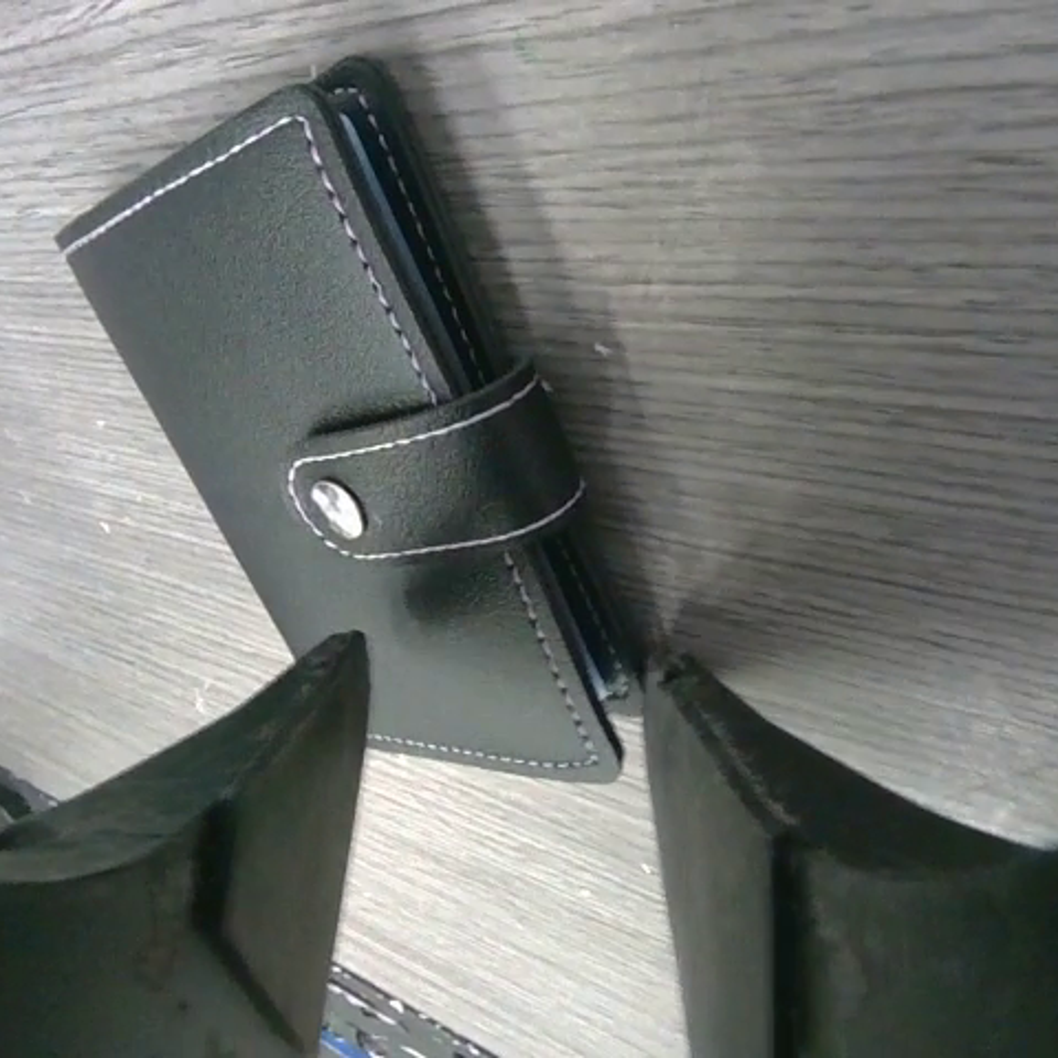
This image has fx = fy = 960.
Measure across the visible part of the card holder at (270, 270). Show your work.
True span ≈ 10.5 cm
Edge pixels: (210, 134), (541, 776)
Span in pixels = sqrt((541 - 210)^2 + (776 - 134)^2) = 722 px
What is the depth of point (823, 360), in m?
0.107
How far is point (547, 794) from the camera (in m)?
0.189
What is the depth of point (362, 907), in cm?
27.6
